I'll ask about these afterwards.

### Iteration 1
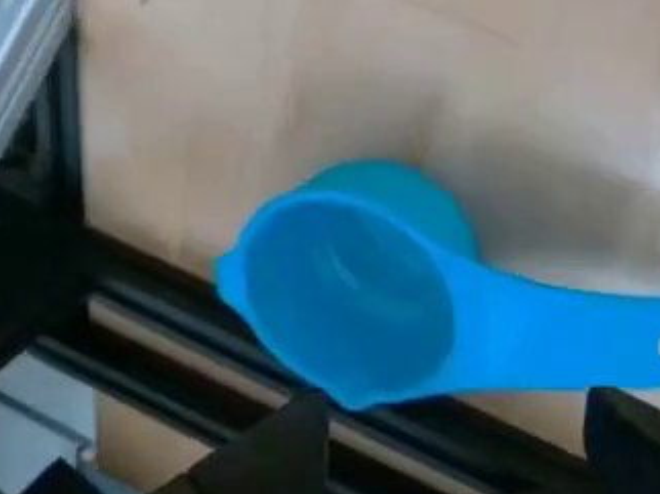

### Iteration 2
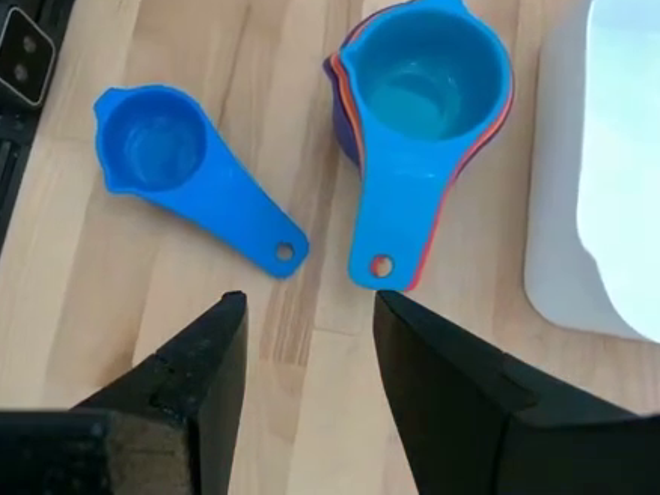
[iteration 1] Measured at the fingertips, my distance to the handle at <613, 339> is 7.4 centimetres.
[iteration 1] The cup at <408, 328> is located 9.9 centimetres from the end effector's fingertips.
